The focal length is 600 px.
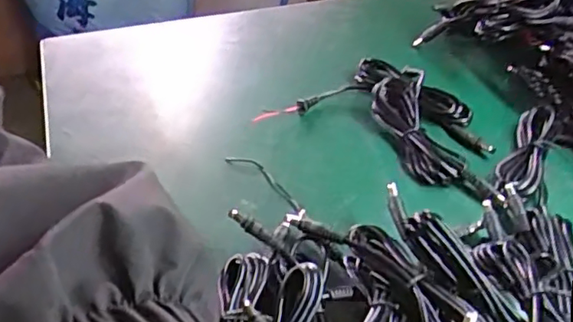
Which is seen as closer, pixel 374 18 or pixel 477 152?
pixel 477 152

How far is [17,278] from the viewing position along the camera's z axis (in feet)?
0.582

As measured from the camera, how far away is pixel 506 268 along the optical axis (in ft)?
1.070

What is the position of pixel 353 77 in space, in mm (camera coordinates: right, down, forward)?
(58, -72, 516)

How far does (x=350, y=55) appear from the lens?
534 mm

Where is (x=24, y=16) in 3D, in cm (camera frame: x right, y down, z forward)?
(-68.2, -37.7, 156.1)

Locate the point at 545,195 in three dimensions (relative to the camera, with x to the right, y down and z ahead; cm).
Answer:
(17.2, 2.3, 39.8)

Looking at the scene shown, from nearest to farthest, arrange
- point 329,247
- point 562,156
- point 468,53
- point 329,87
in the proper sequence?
1. point 329,247
2. point 562,156
3. point 329,87
4. point 468,53

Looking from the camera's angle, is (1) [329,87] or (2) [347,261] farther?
(1) [329,87]

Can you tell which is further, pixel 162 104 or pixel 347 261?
pixel 162 104

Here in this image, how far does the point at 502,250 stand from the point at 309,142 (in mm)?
170

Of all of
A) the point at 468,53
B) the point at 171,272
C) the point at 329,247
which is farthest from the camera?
the point at 468,53

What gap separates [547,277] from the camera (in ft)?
1.031

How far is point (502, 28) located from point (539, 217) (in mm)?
193

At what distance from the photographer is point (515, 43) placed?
0.546m

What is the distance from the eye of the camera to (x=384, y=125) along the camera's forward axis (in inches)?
18.06

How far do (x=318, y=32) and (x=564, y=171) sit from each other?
0.257 metres

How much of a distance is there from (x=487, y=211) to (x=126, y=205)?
0.810 ft

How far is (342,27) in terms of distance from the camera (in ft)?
1.884

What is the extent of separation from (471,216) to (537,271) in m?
0.064

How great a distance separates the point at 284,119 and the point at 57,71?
0.732 ft

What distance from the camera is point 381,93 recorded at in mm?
470

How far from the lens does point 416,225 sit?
0.324m
